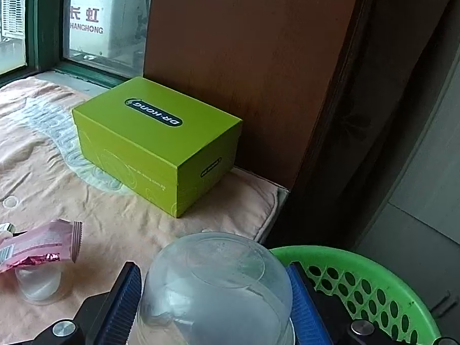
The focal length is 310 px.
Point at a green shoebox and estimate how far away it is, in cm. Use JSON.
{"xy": [170, 145], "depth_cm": 36.5}
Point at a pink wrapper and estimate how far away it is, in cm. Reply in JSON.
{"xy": [54, 242], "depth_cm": 27.9}
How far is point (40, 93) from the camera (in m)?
0.630
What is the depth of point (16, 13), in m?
0.617
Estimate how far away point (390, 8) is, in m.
0.495
